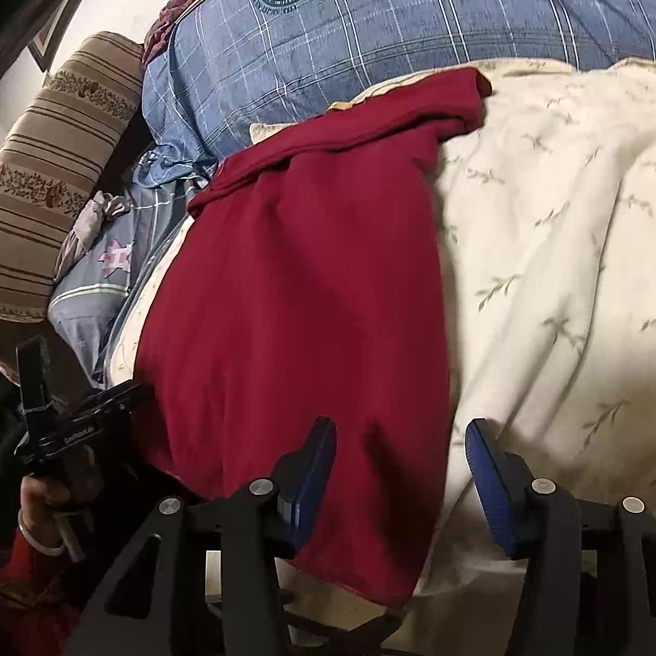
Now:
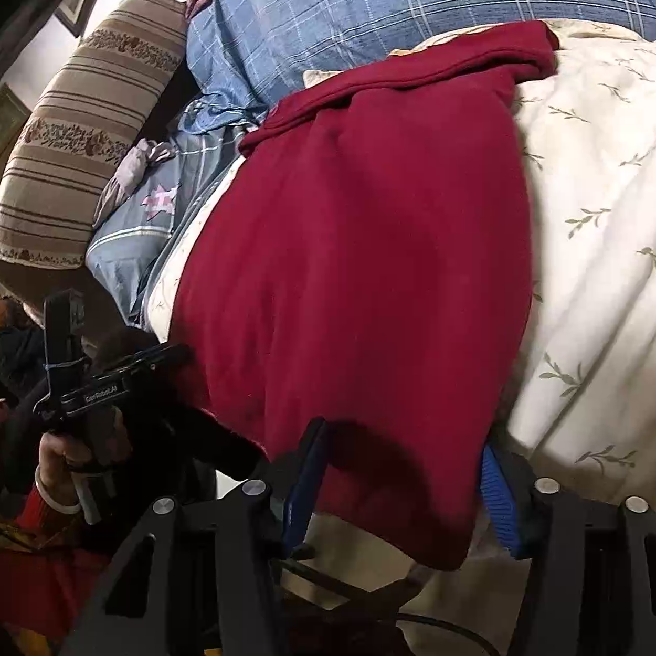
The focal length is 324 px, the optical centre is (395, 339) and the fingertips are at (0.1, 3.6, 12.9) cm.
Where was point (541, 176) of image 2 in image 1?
[455, 248]
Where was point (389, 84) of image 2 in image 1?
[323, 146]
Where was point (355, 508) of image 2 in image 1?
[312, 557]
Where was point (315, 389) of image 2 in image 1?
[265, 453]
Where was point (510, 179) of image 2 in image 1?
[424, 256]
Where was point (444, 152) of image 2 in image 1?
[366, 230]
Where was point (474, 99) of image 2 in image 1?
[397, 168]
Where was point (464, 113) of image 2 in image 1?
[386, 183]
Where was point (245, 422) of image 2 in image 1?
[209, 487]
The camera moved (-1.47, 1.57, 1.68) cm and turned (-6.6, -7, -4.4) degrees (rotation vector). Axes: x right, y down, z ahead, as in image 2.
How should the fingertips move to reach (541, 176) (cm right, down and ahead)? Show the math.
Match in image 1: (455, 248)
Lens distortion: too large to triangulate
Estimated depth ≈ 11.7 cm
Right of the camera ≈ 6.3 cm
Down from the camera ≈ -7.1 cm
Offset = (right, down, depth) - fingertips = (6.3, -7.1, 11.7) - (0.1, 3.6, 12.9) = (6.2, -10.7, -1.2) cm
Between the fingers? no
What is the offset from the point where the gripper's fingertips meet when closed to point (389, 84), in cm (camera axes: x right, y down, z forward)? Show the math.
Match in image 1: (323, 146)
Lens distortion: too large to triangulate
Estimated depth ≈ 20.6 cm
Right of the camera ≈ -0.5 cm
Down from the camera ≈ -21.1 cm
Offset = (right, down, depth) - fingertips = (-0.5, -21.1, 20.6) - (0.1, 3.6, 12.9) = (-0.6, -24.7, 7.7) cm
Between the fingers? no
